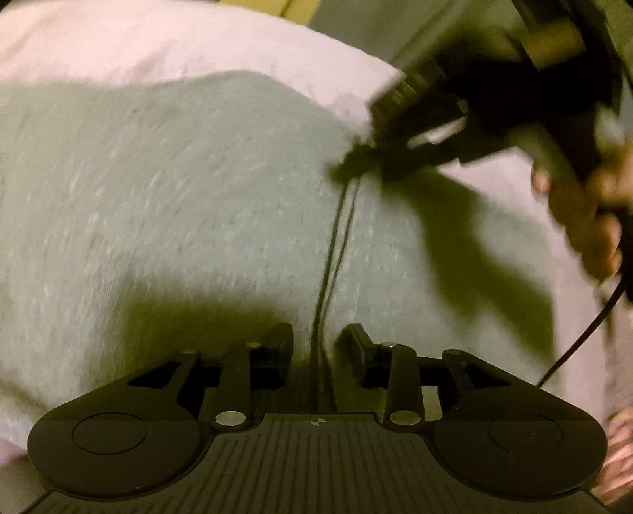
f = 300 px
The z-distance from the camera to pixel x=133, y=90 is 16.9 cm.
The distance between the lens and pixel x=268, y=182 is 19.2 cm.
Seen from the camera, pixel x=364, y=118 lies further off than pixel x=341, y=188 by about 7.1 cm.
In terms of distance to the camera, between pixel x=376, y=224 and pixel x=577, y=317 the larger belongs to pixel x=577, y=317.
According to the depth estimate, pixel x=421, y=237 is 24.0 cm from the camera.
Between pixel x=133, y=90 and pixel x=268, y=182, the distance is 13.8 cm.
